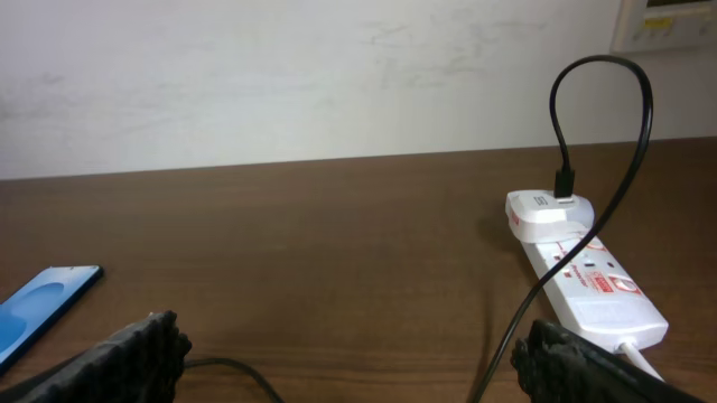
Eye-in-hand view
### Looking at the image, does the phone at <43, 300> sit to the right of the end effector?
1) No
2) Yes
1

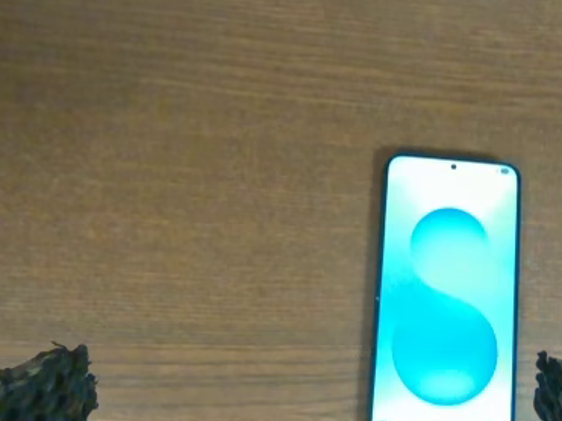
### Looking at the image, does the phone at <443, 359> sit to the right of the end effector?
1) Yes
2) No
1

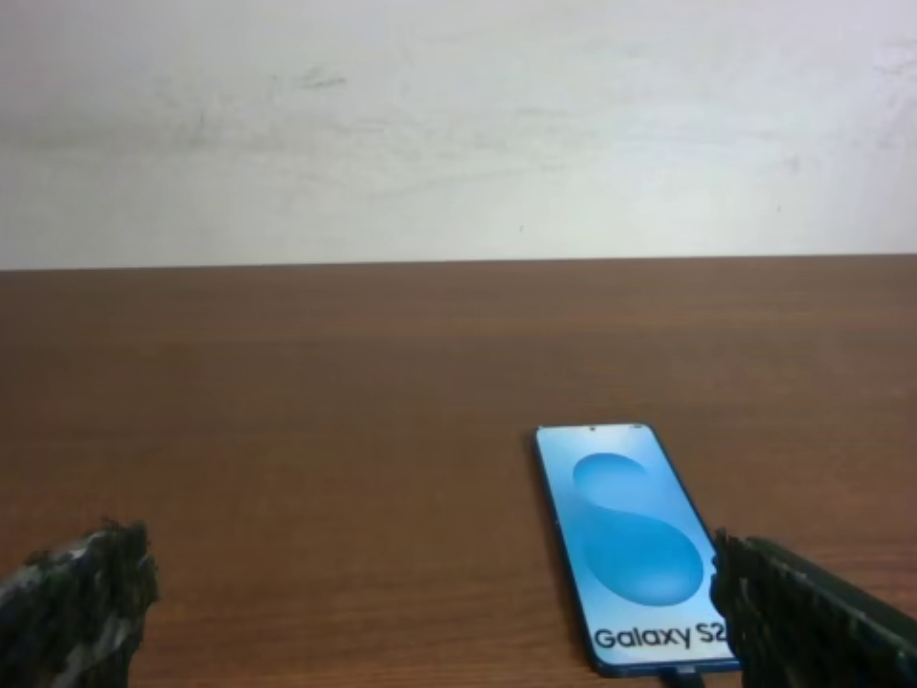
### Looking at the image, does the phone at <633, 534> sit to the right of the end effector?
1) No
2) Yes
2

